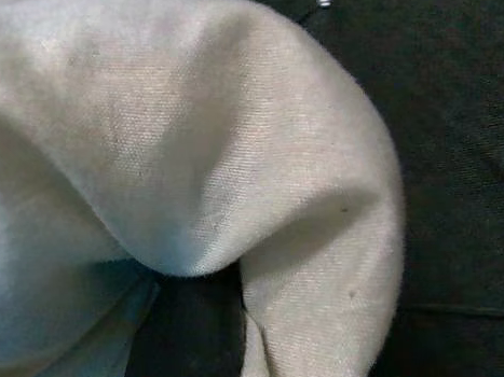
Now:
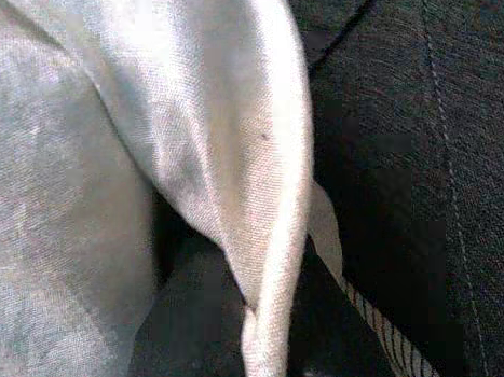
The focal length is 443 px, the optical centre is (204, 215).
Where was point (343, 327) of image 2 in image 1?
on the gripper
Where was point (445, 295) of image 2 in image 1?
out of view
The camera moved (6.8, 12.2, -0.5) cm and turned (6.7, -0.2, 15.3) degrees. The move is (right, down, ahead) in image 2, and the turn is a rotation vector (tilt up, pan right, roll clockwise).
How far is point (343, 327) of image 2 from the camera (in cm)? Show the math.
Same point in image 1: it moves with the camera, so can't triangulate
Estimated depth ≈ 6.0 cm
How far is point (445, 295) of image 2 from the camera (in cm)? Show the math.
Same point in image 1: out of view, so can't triangulate
Estimated depth ≈ 17.0 cm
